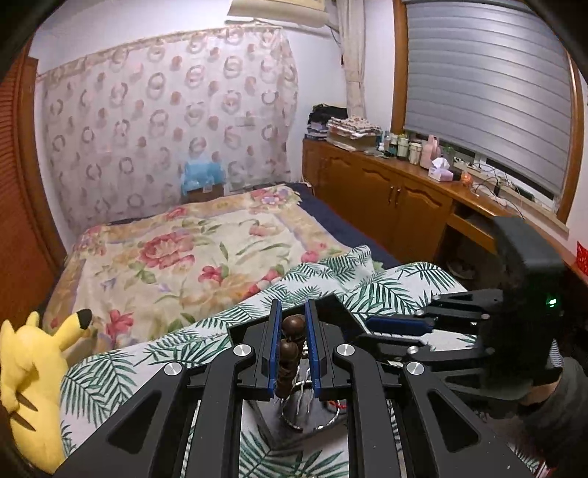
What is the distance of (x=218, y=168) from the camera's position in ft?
5.77

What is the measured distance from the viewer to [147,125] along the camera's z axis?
1.29m

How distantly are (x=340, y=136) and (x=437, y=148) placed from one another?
2.476 ft

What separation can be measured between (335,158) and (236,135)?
0.86m

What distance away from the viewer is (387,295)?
0.33 m

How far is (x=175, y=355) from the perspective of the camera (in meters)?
0.23

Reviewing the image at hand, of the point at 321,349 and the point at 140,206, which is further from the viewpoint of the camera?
the point at 140,206

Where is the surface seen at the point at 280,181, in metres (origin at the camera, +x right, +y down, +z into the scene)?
(-0.127, -0.652, 2.089)

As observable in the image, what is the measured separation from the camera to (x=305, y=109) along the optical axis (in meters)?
1.85

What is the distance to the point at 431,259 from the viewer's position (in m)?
1.17

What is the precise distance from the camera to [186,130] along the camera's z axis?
4.894ft

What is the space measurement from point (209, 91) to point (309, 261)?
1604 millimetres

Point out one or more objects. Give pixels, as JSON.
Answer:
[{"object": "brown wooden bead bracelet", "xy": [290, 346]}, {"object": "yellow plush toy", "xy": [32, 382]}]

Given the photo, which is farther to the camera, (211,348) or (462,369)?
(211,348)

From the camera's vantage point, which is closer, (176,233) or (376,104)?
(176,233)

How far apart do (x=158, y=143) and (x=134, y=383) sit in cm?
182.4

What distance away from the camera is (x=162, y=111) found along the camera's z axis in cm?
129.6

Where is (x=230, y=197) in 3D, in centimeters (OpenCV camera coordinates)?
(-37.7, -31.3, 128.8)
